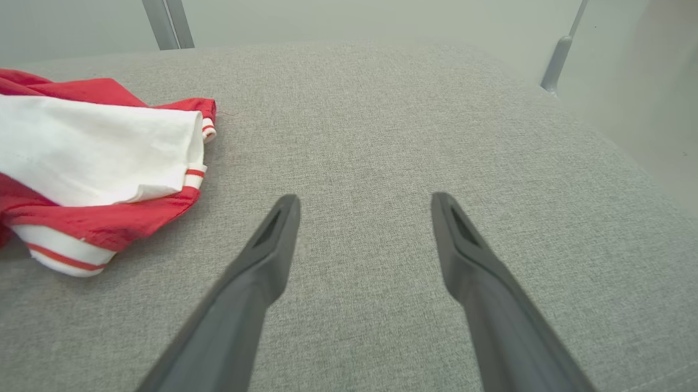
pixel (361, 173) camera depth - 0.241 metres
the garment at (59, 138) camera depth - 0.180 metres
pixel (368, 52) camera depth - 0.406 metres
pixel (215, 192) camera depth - 0.224 metres
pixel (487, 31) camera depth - 0.812 metres
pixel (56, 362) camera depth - 0.157 metres
